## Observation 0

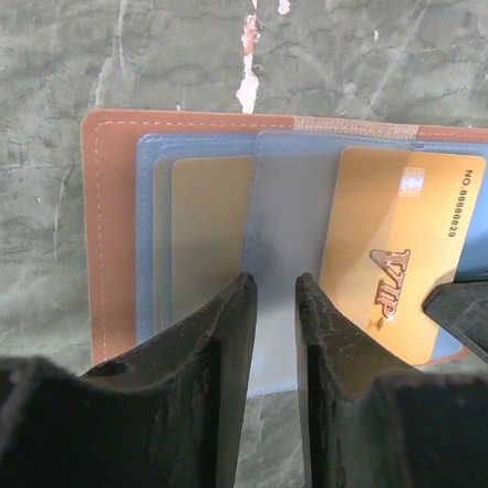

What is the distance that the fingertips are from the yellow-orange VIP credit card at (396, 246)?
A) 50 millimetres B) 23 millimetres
A) 50 millimetres
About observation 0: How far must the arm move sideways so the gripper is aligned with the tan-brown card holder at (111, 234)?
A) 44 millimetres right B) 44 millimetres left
B) 44 millimetres left
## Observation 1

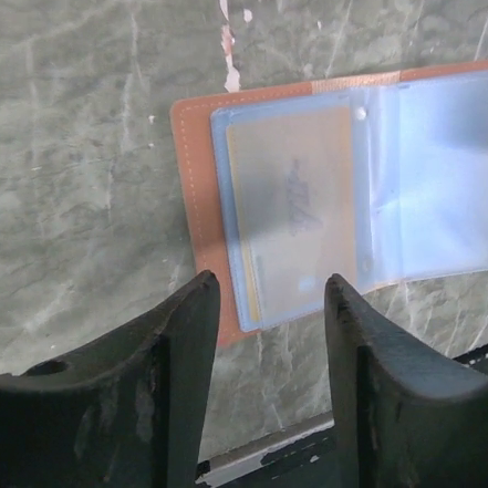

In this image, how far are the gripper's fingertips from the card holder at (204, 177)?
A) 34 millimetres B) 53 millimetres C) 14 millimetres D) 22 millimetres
B) 53 millimetres
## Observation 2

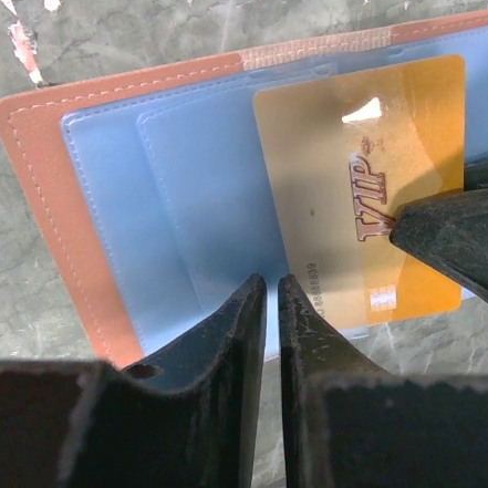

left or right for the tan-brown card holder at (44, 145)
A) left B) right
A) left
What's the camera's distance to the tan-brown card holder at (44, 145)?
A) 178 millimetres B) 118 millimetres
B) 118 millimetres
